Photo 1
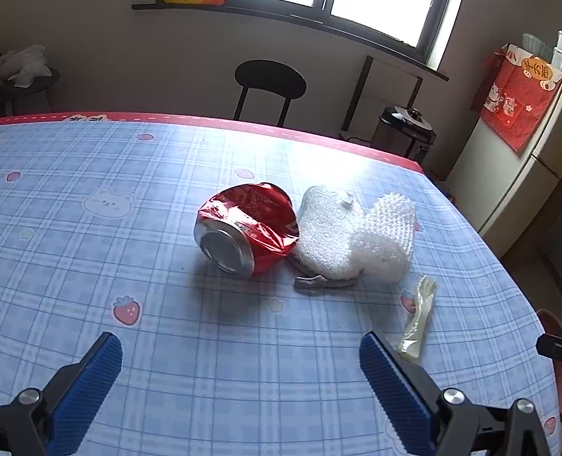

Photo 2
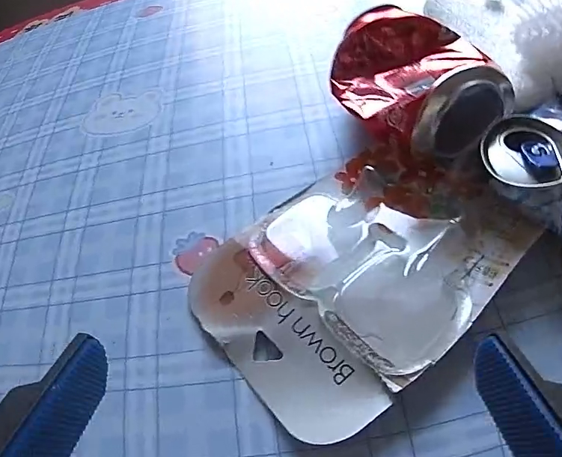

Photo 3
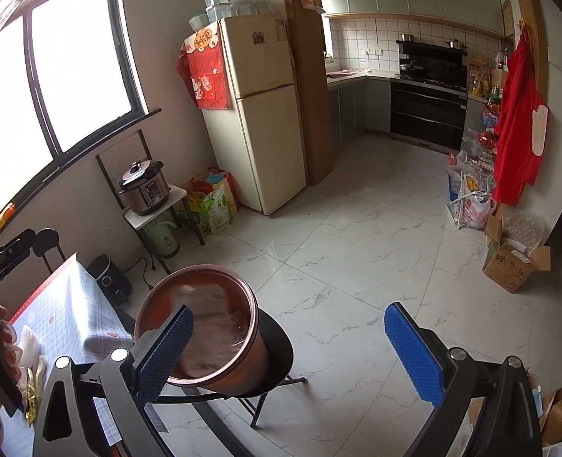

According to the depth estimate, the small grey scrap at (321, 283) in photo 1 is 11.5 inches from the camera.
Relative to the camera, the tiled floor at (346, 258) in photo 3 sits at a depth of 52.5 inches.
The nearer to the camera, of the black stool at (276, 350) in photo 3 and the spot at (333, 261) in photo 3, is the black stool at (276, 350) in photo 3.
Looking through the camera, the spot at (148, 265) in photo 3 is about 60.0 inches away.
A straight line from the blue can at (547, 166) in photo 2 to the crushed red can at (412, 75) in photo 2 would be 3.4 inches long.
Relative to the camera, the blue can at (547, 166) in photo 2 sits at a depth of 7.1 inches.
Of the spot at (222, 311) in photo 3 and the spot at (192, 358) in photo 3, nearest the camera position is the spot at (192, 358) in photo 3.
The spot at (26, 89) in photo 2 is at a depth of 14.8 inches.
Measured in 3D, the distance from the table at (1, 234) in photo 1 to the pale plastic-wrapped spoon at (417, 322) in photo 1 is 18.9 inches.
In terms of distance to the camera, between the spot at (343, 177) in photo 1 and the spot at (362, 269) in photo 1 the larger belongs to the spot at (343, 177) in photo 1.
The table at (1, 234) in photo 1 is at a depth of 9.0 inches.
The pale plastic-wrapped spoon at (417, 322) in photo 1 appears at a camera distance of 10.9 inches.
